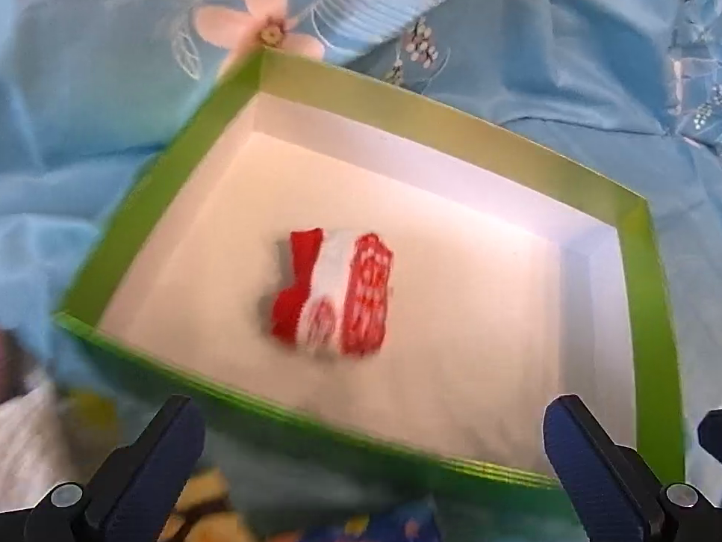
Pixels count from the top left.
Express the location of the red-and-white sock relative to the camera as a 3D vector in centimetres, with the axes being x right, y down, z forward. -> (-1.9, 1.7, 20.3)
